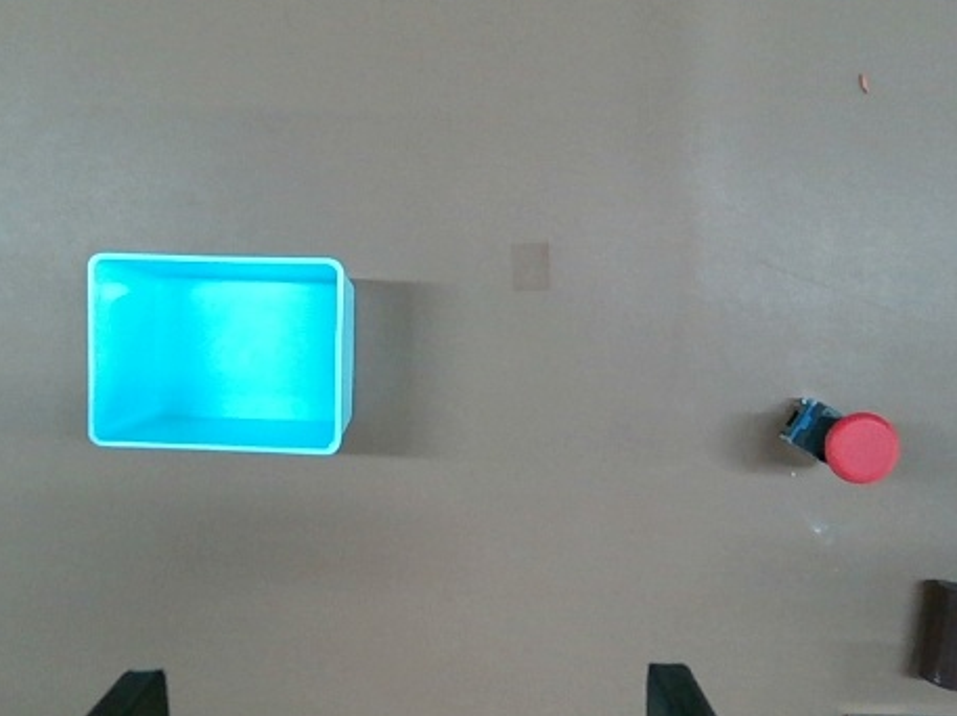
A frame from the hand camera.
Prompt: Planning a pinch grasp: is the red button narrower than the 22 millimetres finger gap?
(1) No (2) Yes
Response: (1)

